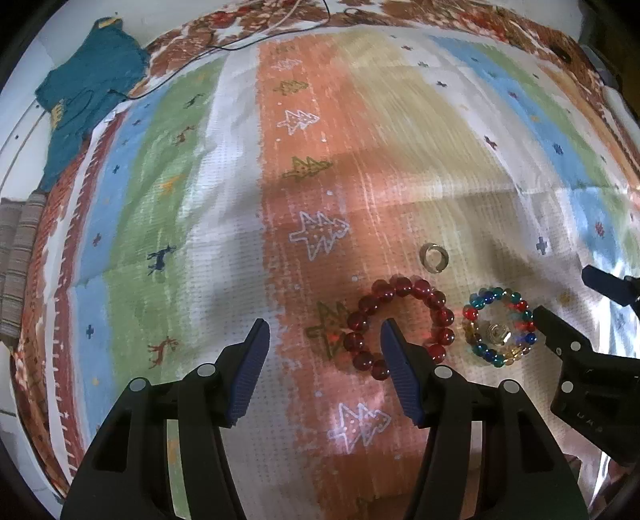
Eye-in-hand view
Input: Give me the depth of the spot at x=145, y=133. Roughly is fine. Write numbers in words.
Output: two hundred fifty-two millimetres
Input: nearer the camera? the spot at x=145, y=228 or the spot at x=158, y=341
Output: the spot at x=158, y=341
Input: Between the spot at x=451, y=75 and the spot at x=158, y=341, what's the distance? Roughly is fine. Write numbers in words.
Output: four hundred forty-nine millimetres
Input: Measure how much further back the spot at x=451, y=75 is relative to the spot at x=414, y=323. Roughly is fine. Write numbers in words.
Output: eighty millimetres
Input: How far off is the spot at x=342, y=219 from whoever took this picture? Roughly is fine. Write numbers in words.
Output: one hundred seventy-six millimetres
